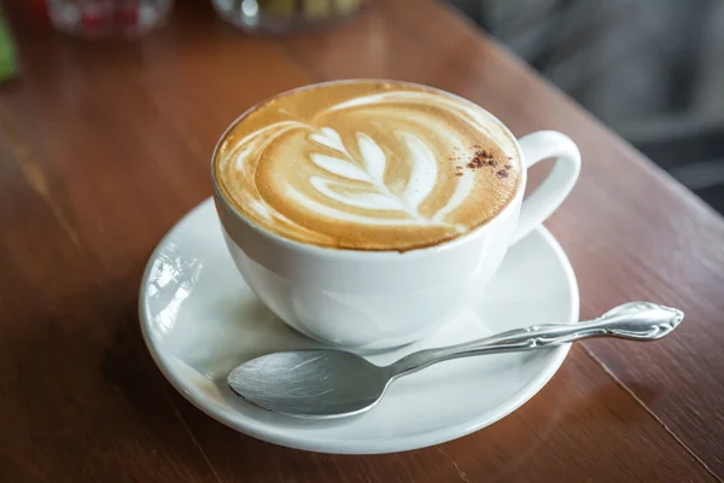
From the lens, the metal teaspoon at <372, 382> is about 392 mm away.
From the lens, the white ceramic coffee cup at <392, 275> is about 376 mm away.
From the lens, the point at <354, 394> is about 387 mm away.
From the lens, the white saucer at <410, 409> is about 389 mm away.
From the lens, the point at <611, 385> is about 417 mm away.
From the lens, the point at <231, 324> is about 426 mm away.
